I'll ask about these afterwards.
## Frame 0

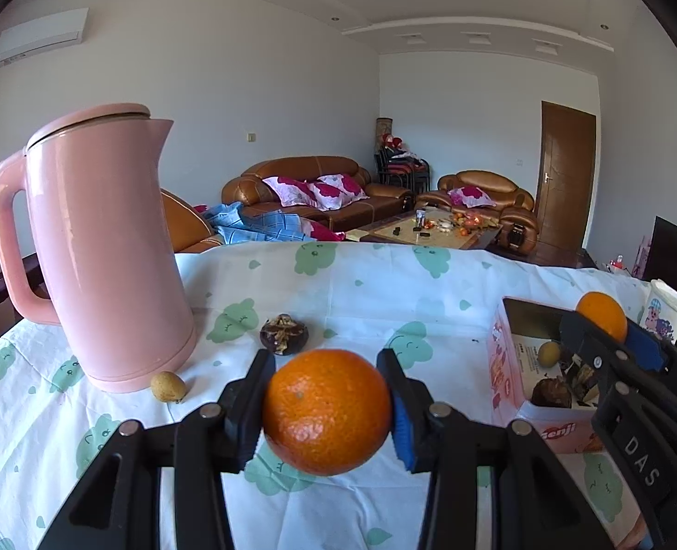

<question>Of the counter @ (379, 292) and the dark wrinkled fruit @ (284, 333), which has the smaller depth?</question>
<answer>The dark wrinkled fruit</answer>
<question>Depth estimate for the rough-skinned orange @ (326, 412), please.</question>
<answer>3.0 inches</answer>
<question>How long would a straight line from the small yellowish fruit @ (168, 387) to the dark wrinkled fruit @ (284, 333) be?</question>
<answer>4.3 inches</answer>
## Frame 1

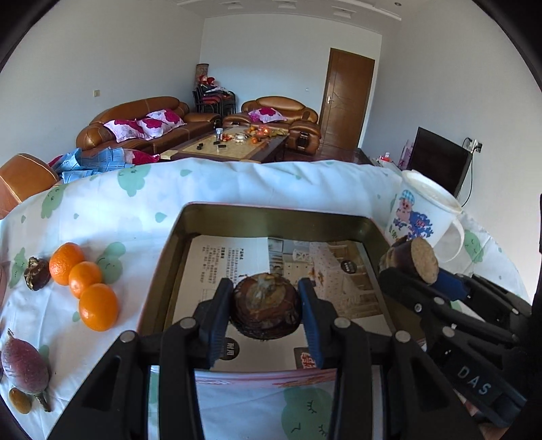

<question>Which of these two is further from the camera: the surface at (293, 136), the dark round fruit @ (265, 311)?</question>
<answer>The surface at (293, 136)</answer>
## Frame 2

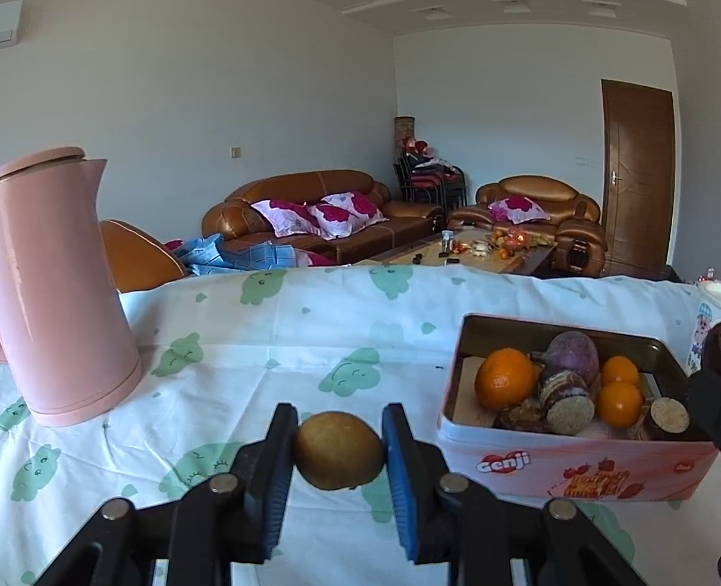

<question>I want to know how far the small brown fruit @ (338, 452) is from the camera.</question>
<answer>3.7 inches</answer>
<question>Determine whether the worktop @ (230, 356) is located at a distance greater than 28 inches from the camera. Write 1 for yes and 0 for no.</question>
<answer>0</answer>
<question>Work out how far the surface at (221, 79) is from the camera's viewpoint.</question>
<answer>94.8 inches</answer>
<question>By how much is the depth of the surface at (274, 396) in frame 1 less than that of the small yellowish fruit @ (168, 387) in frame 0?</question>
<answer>2.6 inches</answer>
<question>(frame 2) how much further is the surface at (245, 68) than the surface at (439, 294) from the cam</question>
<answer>86.5 inches</answer>
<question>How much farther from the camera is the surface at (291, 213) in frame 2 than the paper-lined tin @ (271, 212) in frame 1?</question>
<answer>86.9 inches</answer>
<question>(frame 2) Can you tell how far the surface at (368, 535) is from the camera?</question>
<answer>6.3 inches</answer>
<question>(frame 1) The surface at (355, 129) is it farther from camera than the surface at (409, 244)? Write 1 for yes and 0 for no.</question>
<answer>1</answer>
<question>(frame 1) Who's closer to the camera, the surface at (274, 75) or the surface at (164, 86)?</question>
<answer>The surface at (164, 86)</answer>
